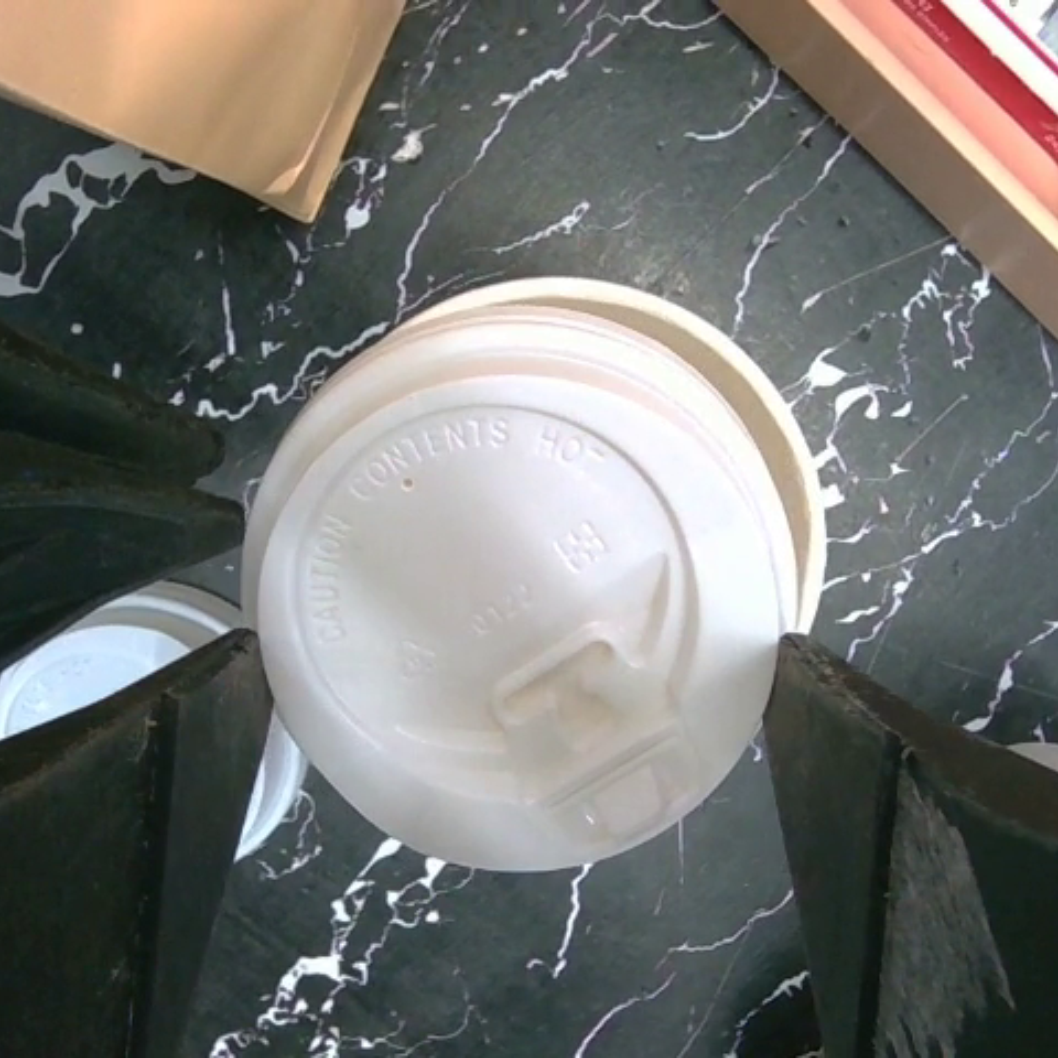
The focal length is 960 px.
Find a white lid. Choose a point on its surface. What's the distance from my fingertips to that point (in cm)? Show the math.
Where the fingertips would meet: pixel (511, 652), depth ≈ 14.9 cm
White lid: pixel (516, 560), depth ≈ 14.1 cm
Forward = object depth - fingertip depth = 14.1 - 14.9 = -0.8 cm
Right of the fingertips ≈ 0.1 cm
Down from the fingertips ≈ -1.4 cm
Distance = sqrt(forward^2 + right^2 + down^2) = sqrt((-0.8)^2 + 0.1^2 + (-1.4)^2) = 1.6 cm
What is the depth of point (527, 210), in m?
0.250
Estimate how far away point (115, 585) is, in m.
0.170
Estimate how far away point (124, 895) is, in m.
0.099
